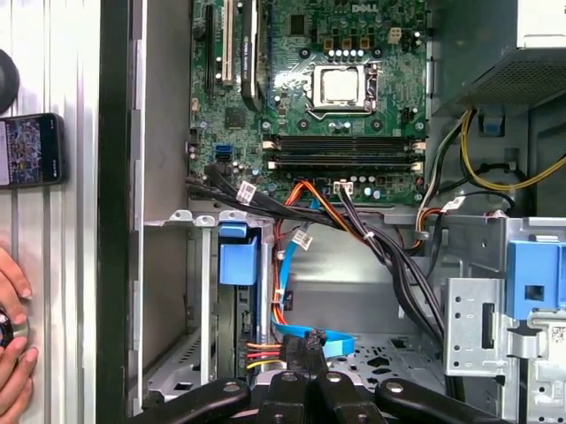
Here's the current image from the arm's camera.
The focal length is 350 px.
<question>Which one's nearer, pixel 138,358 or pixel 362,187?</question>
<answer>Pixel 138,358</answer>
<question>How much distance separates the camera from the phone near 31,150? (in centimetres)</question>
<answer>Approx. 38.8 cm</answer>
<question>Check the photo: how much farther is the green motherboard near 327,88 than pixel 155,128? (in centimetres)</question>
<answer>Approx. 7.3 cm</answer>
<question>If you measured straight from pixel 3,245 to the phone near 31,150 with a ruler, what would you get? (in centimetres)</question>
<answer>Approx. 11.8 cm</answer>
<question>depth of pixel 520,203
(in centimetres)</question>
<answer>Approx. 34.4 cm</answer>
